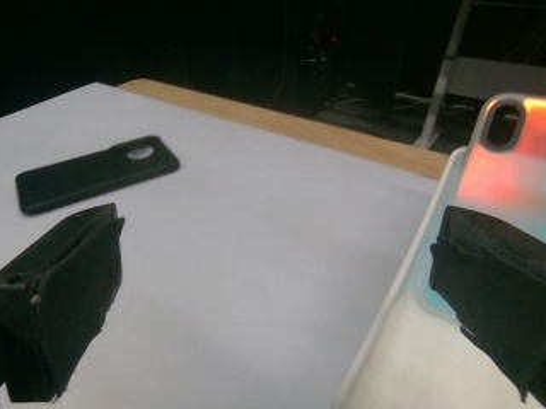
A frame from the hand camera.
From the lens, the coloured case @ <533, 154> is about 23.9 cm away.
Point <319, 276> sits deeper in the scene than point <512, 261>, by 21.3 cm.
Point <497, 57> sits 153.6 cm from the camera.
